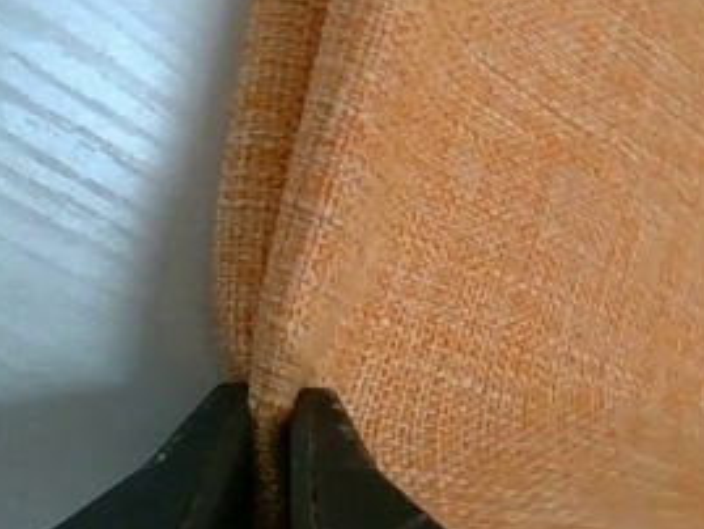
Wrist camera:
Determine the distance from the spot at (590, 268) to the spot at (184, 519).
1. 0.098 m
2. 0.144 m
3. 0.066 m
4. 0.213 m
1.
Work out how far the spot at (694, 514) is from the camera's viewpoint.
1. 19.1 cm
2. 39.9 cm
1.
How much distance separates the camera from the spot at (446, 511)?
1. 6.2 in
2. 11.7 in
1.
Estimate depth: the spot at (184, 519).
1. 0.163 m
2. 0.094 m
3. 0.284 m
2.
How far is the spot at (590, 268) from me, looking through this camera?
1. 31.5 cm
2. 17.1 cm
2.
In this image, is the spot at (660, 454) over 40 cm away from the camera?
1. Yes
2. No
2.
